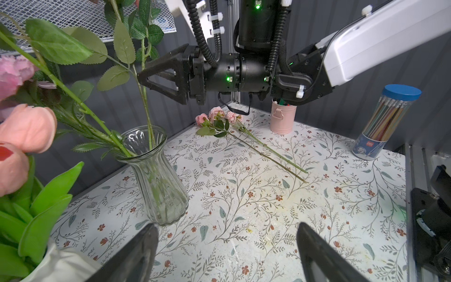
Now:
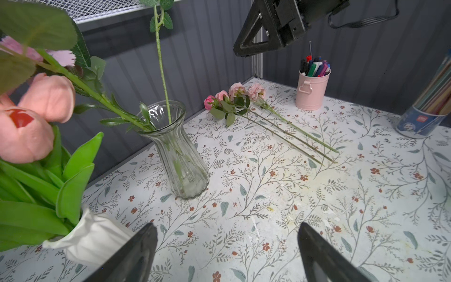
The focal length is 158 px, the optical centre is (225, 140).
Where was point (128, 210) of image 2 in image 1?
[97, 241]
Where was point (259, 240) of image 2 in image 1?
[238, 264]
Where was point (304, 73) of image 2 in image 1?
[276, 102]
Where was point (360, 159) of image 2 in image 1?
[326, 179]
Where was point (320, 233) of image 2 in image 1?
[295, 251]
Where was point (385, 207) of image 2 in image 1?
[347, 222]
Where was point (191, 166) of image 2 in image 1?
[169, 190]
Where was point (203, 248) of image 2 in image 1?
[181, 278]
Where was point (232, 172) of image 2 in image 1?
[212, 194]
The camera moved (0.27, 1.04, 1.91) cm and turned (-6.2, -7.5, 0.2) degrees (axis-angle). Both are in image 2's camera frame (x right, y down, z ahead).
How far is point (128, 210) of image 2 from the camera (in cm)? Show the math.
Match in image 1: (97, 241)
Lens distortion: small, but non-square pixels can throw off triangulation
Estimated depth ≈ 40.2 cm
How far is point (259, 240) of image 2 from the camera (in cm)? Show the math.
Match in image 1: (238, 264)
Lens distortion: small, but non-square pixels can throw off triangulation
Estimated depth ≈ 31.4 cm
